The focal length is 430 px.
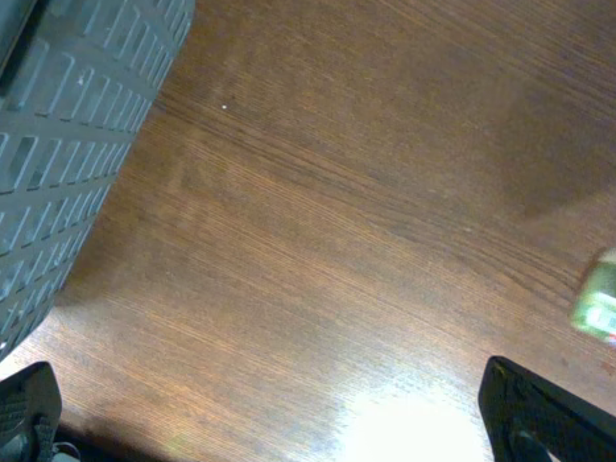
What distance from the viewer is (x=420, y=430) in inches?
16.71

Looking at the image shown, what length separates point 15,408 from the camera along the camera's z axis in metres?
0.075

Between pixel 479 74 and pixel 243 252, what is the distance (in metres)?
0.264

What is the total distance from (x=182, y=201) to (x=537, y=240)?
0.327m

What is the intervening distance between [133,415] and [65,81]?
0.344 m

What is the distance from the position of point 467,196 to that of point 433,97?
3.70 inches

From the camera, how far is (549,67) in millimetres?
392

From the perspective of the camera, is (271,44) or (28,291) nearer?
(28,291)

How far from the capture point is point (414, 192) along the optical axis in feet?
1.303

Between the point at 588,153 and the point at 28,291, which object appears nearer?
the point at 28,291

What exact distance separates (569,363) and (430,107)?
27.6 cm

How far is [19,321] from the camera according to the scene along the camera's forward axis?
0.969 ft

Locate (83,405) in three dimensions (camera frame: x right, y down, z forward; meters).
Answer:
(-0.221, 0.172, 0.403)

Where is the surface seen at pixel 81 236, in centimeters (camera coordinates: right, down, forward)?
(-19.6, 0.5, 35.5)

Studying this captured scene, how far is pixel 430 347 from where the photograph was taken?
1.361ft

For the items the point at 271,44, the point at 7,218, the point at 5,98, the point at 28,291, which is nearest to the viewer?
the point at 5,98

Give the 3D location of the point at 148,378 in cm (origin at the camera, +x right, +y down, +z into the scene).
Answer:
(-15.5, 14.3, 40.3)

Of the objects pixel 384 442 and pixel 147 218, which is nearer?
pixel 147 218

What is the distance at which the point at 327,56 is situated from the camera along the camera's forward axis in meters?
0.379

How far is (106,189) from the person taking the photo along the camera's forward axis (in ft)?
1.152

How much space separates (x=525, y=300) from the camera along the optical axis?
0.414 meters

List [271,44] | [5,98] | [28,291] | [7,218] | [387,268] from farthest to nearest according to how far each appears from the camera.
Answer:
[387,268]
[271,44]
[28,291]
[7,218]
[5,98]

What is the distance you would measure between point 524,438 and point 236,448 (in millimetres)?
394
